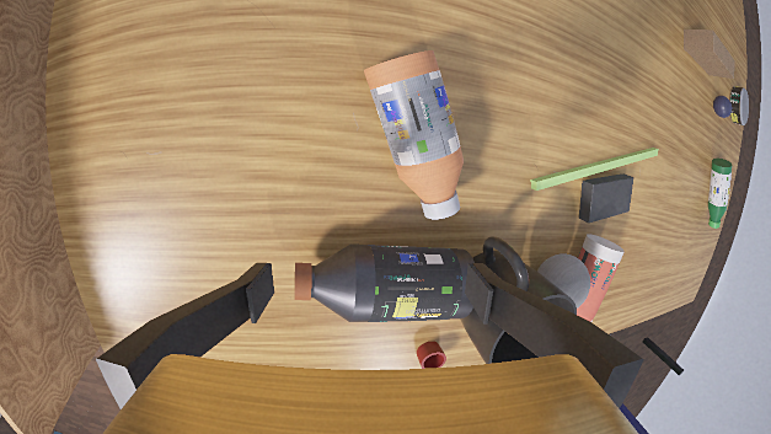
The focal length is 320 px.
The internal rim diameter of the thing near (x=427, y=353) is 0.024 metres.
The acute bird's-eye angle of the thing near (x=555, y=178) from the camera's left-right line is 12°.
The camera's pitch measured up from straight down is 23°.
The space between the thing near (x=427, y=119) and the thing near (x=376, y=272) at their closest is 0.027 metres.
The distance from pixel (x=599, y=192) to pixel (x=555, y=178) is 0.069 metres.
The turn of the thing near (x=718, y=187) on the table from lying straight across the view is 70°.
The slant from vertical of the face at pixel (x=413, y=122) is 67°.
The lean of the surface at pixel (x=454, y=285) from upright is 62°.
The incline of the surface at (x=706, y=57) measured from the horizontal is 90°.
